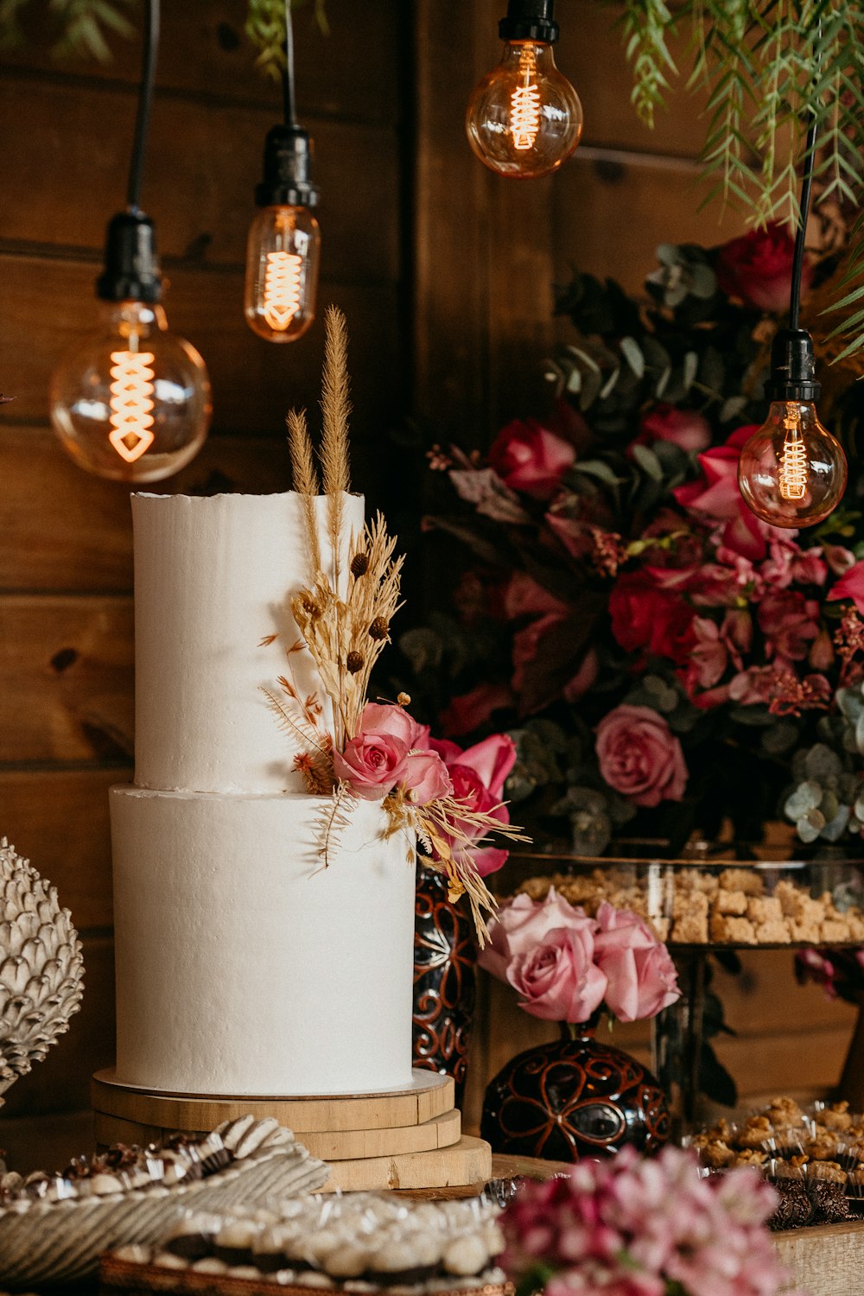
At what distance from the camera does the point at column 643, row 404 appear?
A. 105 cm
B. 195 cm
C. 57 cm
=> B
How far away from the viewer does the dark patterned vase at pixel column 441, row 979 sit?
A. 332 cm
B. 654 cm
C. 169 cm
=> C
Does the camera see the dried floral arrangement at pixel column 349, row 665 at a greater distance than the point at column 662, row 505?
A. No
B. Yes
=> A
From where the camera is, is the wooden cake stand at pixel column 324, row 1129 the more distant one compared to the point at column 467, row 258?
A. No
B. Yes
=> A
